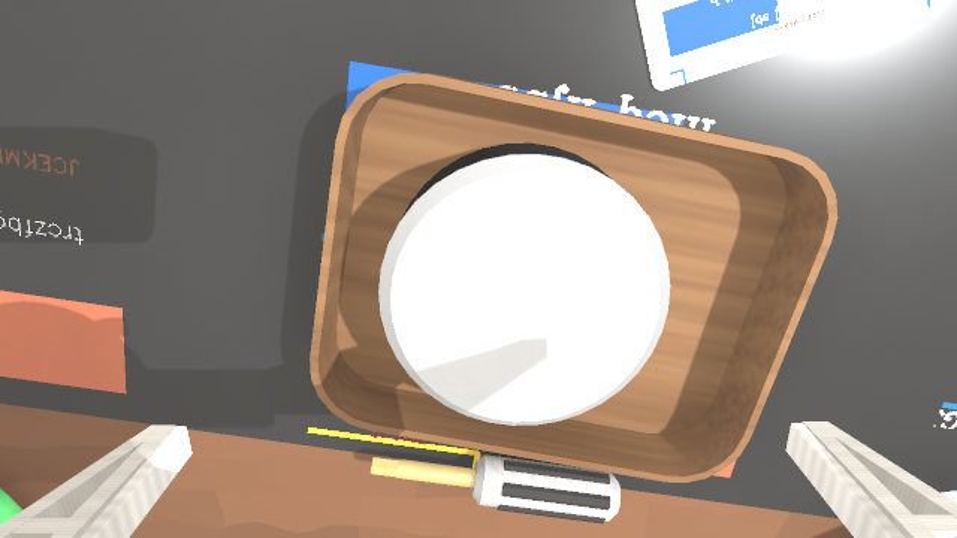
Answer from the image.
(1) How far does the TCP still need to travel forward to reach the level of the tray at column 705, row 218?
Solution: around 10.0 centimeters
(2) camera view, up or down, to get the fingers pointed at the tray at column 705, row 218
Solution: up
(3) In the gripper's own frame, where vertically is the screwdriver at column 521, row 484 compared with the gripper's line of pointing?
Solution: 8.1 centimeters down
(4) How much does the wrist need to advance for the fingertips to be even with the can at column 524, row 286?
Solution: around 6.5 centimeters
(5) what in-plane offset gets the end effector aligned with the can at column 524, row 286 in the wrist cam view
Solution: 1.1 centimeters to the right and 0.4 centimeters up
